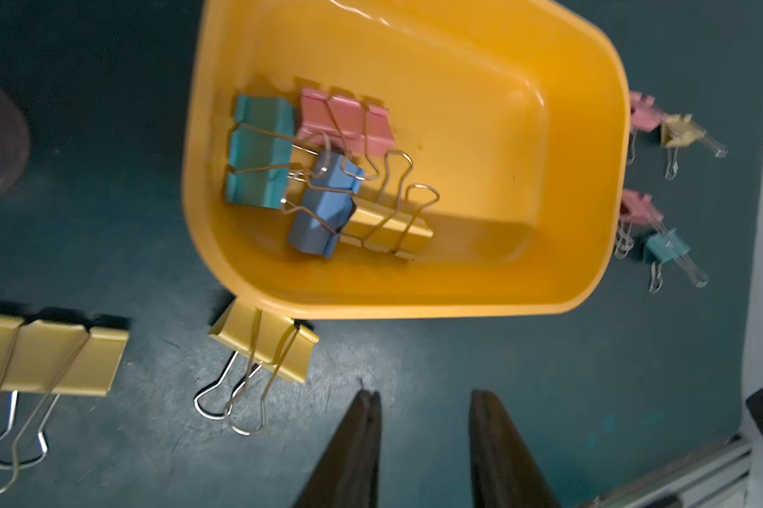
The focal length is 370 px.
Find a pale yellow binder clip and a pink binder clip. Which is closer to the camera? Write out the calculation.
Pale yellow binder clip: at (53, 359), depth ≈ 15.2 cm
Pink binder clip: at (353, 123), depth ≈ 20.2 cm
Comparison: 15.2 < 20.2
Answer: pale yellow binder clip
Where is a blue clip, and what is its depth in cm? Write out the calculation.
Position in the image: (312, 239)
Edges: (303, 195), (350, 216)
Size in pixels = √((350 − 303)² + (216 − 195)²) = 51 px
Real size ≈ 2.7 cm
Distance from the camera = focal length × real size / size in pixels = 370 × 2.7 / 51 = 19.6 cm
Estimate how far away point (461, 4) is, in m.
0.21
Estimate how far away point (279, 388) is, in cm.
21.2
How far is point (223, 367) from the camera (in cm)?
19.7
